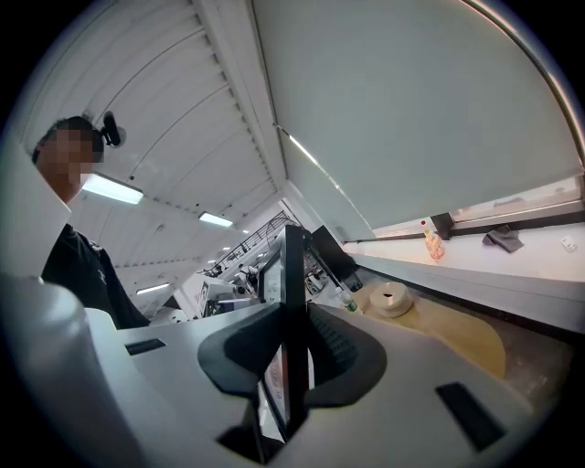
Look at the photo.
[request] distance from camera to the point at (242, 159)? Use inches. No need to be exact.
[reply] ~104 inches
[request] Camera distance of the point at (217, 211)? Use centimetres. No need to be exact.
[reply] ~357 centimetres
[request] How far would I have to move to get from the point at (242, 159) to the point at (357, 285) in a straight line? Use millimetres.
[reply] ~3349 millimetres
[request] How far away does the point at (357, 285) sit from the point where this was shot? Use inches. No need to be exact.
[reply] ~84 inches
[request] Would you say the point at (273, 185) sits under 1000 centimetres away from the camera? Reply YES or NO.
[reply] YES
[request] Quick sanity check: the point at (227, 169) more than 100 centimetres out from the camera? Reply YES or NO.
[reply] YES
